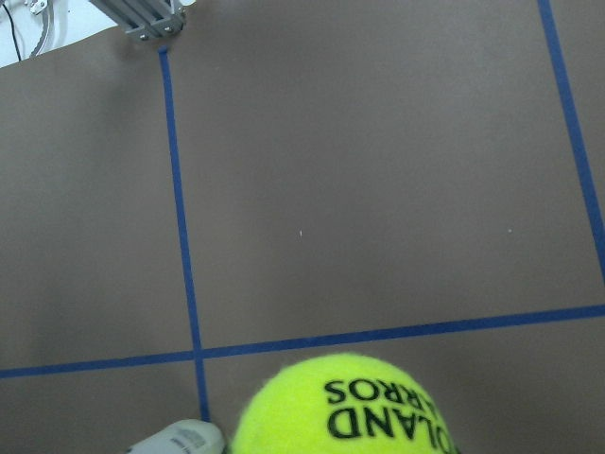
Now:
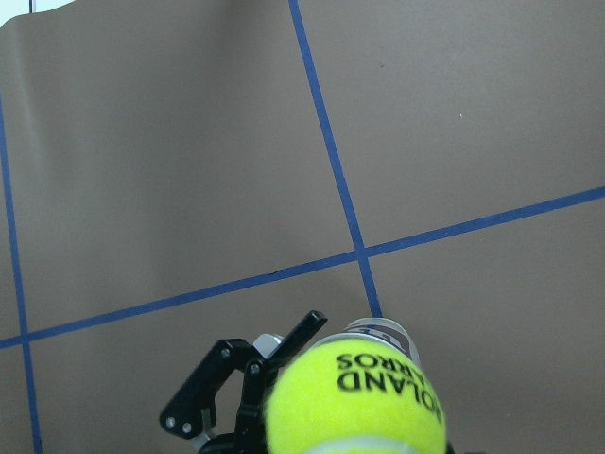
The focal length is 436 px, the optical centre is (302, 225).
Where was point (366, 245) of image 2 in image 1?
[203, 347]
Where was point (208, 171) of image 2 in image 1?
[80, 254]
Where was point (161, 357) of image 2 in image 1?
[26, 420]
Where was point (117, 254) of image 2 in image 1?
[1, 320]
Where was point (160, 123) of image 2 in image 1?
[46, 201]
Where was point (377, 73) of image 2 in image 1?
[233, 179]
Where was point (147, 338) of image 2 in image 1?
[17, 401]
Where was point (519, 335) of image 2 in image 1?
out of view
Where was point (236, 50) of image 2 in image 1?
[116, 139]
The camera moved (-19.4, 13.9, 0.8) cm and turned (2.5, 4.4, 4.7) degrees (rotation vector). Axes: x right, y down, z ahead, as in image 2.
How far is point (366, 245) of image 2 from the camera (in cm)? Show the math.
In image 1: (203, 347)
Lens distortion: small
Without the rotation = (203, 347) rotated by (-2.5, -4.4, -4.7) degrees = (177, 380)
Parallax in x = 177 - 366 = -189 px
Pixels from centre = 177 - 302 = -125 px
Depth = (focal length * move right - pixels from centre * move ahead) / parallax = (436 * (-19.4) - (-125) * 0.8) / (-189) = (-8458.4 - (-100)) / (-189) = -8358.4 / (-189) = 44.2 cm
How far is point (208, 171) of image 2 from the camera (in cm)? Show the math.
In image 1: (80, 254)
Lens distortion: small
Without the rotation = (80, 254) rotated by (-2.5, -4.4, -4.7) degrees = (39, 295)
Parallax in x = 39 - 208 = -169 px
Pixels from centre = 39 - 302 = -263 px
Depth = (focal length * move right - pixels from centre * move ahead) / parallax = (436 * (-19.4) - (-263) * 0.8) / (-169) = (-8458.4 - (-210.4)) / (-169) = -8248 / (-169) = 48.8 cm
